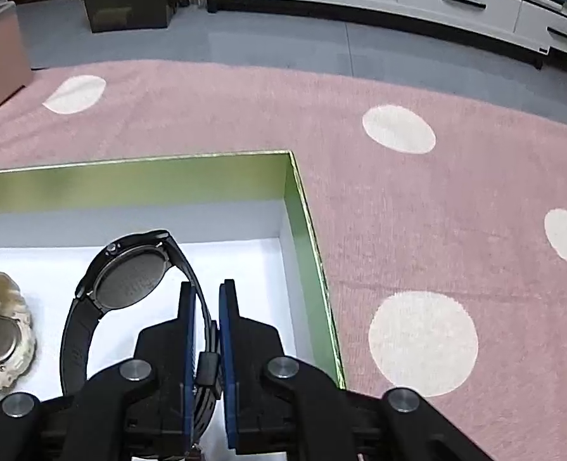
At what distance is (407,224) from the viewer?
27.1 centimetres

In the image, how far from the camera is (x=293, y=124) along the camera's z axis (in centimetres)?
33.3

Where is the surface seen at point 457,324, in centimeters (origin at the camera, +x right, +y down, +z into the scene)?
(11.1, 6.0, 22.4)

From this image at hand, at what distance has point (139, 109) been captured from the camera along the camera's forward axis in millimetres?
331

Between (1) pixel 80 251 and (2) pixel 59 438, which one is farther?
(1) pixel 80 251

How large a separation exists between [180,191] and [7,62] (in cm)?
31.1

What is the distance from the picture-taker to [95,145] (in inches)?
11.77

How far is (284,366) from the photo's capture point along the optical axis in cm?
7.9

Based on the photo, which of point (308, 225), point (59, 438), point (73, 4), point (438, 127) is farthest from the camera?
point (73, 4)

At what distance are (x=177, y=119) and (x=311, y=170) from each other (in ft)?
0.421

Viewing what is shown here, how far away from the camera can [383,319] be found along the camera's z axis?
224mm

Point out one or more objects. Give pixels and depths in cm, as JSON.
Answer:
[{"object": "black watch", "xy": [133, 276], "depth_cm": 12.3}, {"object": "green box", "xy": [89, 181], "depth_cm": 18.9}]

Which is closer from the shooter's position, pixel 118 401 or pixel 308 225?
pixel 118 401

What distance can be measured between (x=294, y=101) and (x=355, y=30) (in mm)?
1404

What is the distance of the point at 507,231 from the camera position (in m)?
0.276

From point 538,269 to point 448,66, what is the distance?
141.6 cm

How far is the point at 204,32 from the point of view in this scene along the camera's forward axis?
1407 millimetres

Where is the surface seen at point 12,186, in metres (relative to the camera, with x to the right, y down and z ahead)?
(-0.151, -0.022, 0.181)
